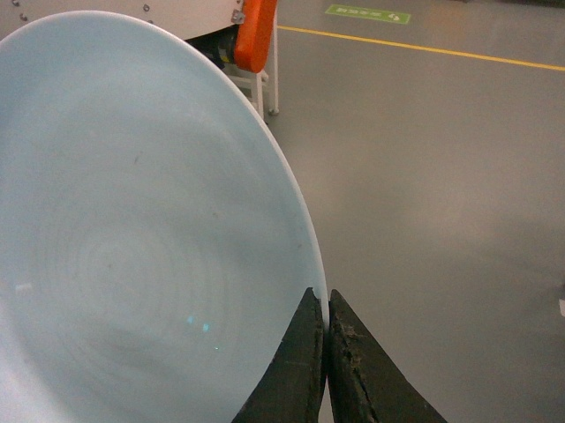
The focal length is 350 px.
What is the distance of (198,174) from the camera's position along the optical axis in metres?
0.120

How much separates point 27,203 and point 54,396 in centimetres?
8.1

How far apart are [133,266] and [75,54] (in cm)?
7.7

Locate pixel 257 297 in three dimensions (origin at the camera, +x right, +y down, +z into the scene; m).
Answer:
(-0.009, 0.023, 0.107)

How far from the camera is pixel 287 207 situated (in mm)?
97

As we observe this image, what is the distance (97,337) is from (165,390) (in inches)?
1.46

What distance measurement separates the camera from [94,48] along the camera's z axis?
0.115 m

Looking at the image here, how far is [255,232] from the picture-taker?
105 mm

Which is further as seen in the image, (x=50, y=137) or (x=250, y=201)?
(x=50, y=137)

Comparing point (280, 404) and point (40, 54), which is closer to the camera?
point (280, 404)

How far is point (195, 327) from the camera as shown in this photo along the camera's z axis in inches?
5.03

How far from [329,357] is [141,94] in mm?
102

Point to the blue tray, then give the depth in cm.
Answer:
(133,239), 13.4 cm

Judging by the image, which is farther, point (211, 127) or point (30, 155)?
point (30, 155)

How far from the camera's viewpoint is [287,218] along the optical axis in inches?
3.88

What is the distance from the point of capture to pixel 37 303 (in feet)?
0.495

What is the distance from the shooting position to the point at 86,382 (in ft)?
0.474

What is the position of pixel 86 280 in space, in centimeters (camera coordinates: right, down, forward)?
(-8.1, 2.5, 14.3)
